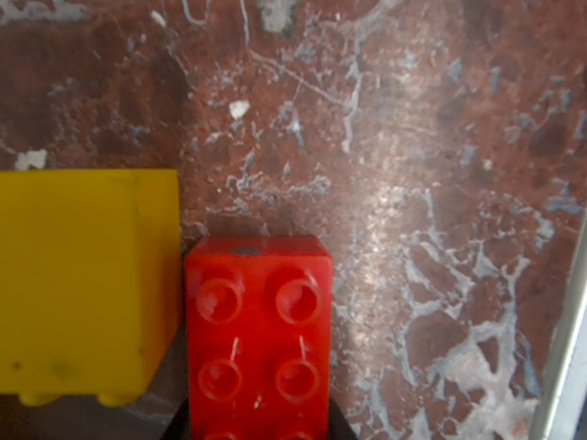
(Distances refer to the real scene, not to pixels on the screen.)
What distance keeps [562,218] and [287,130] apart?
77 millimetres

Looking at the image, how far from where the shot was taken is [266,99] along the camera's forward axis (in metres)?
0.085

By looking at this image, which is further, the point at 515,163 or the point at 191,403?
the point at 515,163

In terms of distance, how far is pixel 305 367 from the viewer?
0.072 m

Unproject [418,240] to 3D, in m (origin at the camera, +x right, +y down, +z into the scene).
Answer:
(0.033, 0.005, 0.095)

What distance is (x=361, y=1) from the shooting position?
84mm

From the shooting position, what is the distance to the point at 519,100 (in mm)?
92

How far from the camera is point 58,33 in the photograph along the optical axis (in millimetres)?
78

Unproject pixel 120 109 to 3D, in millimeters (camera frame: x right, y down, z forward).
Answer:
(-44, -26, 82)

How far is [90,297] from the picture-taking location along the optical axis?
0.186 ft

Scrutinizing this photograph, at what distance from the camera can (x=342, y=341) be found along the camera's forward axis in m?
0.097

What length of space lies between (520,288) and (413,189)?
4.1 centimetres

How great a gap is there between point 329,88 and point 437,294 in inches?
2.35

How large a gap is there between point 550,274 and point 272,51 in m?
0.094

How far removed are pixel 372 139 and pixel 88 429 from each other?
11.2 cm

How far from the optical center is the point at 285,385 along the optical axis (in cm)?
7.2

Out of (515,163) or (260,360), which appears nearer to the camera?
(260,360)

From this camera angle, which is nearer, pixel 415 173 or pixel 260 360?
pixel 260 360

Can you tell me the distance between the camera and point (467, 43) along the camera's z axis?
88 mm

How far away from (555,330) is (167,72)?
0.124 metres

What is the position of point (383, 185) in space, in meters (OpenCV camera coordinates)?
(0.023, -0.008, 0.092)
